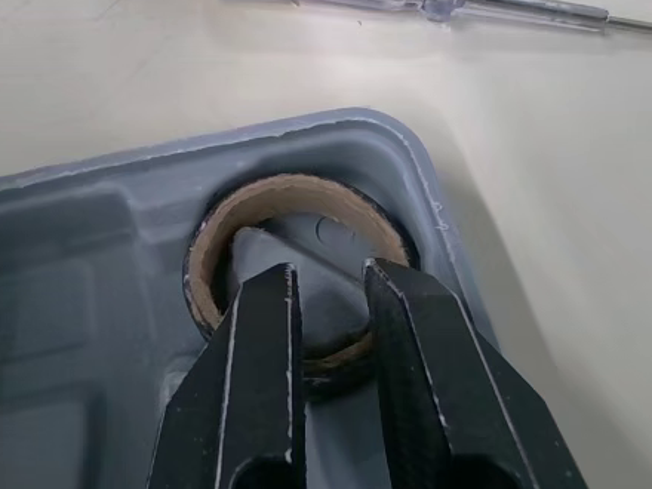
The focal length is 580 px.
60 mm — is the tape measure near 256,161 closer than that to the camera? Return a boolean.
Can't see any tape measure.
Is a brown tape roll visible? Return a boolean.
True
